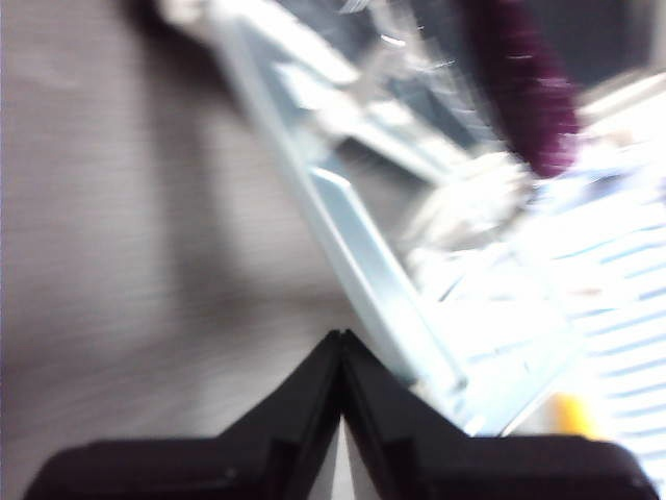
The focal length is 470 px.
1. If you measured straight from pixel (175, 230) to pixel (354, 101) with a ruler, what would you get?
12 cm
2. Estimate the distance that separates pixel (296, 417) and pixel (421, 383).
7 cm
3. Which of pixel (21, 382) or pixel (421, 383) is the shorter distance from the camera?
pixel (21, 382)
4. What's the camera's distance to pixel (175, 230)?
18 cm
